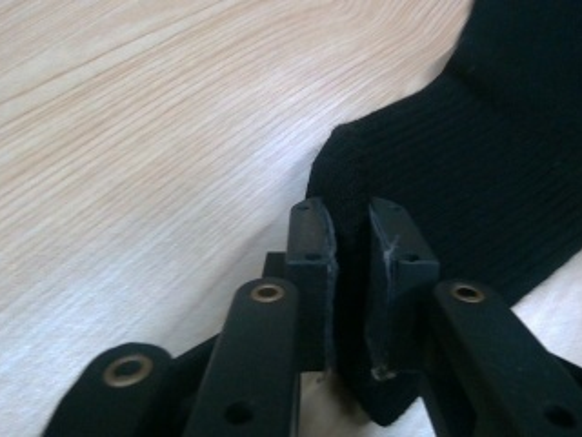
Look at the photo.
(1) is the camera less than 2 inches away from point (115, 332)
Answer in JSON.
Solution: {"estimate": false}
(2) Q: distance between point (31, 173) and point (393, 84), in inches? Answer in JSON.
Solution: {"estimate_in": 4.8}
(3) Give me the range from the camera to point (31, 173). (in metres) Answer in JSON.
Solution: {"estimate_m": 0.120}
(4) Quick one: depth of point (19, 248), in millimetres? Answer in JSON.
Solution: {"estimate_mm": 110}
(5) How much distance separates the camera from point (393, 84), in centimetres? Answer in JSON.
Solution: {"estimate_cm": 14.3}
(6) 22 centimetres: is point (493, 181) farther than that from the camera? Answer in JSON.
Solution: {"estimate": false}
